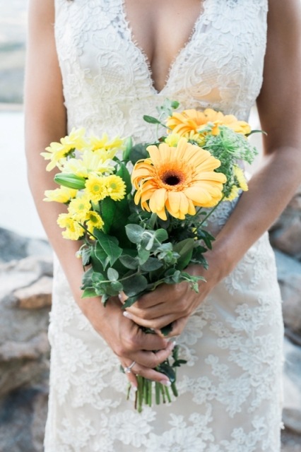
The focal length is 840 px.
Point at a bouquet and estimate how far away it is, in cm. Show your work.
Location: (148, 205)
Opposite edges: (135, 405), (177, 104)
Span in pixels = sqrt((177 - 135)^2 + (405 - 104)^2) = 304 px
Physical span: about 34.0 cm
Distance = focal length * physical span / span in pixels = 840 * 34.0 / 304 = 93.9 cm
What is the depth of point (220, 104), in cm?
117.2
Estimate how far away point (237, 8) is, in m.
1.17
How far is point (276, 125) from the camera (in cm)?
121.7
